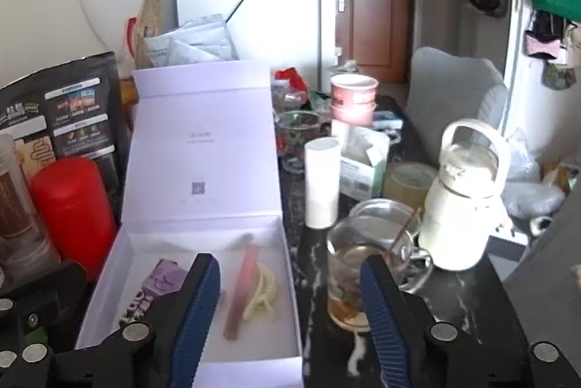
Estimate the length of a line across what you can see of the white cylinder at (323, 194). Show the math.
Real size ≈ 14.0 cm
Opposite edges: (323, 137), (323, 229)
Size in the image = 229 - 137 = 92 px
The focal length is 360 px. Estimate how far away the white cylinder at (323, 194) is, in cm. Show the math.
Depth = focal length * real size / size in the image = 360 * 14.0 / 92 = 54.8 cm
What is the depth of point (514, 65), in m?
1.638
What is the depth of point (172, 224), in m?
0.459
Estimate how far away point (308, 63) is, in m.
1.107
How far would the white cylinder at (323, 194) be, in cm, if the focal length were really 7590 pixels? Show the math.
Depth = focal length * real size / size in the image = 7590 * 14.0 / 92 = 1155.0 cm
